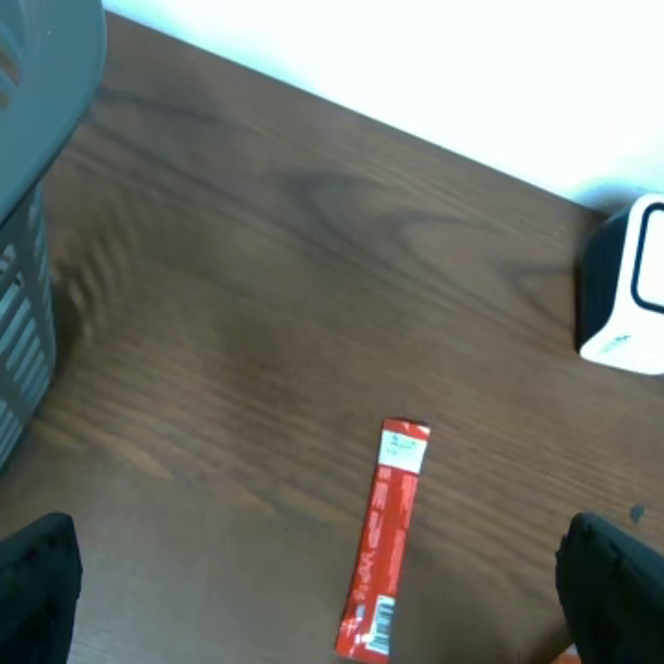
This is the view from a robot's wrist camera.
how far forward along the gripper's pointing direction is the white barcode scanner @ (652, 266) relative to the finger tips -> 36.0 centimetres
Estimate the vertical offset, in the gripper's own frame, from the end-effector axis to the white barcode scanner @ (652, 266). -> down by 8.3 centimetres
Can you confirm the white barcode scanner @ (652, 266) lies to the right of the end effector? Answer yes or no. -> yes
